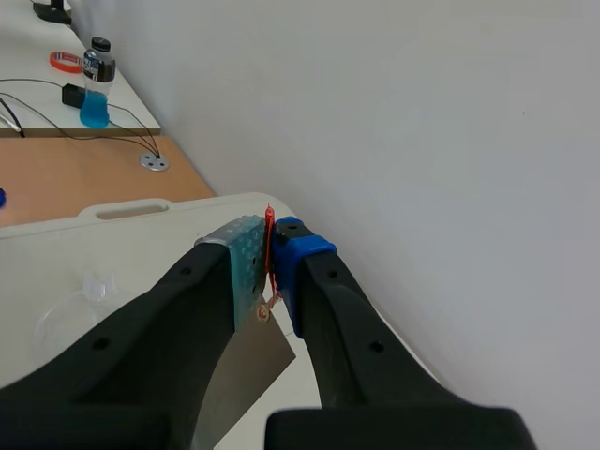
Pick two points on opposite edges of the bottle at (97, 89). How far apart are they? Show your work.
Real size ≈ 22.6 cm
Opposite edges: (95, 126), (101, 38)
Size in pixels = √((101 - 95)² + (126 - 38)²) = 88 px
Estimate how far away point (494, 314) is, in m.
0.553
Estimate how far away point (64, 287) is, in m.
0.414
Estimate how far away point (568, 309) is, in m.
0.483
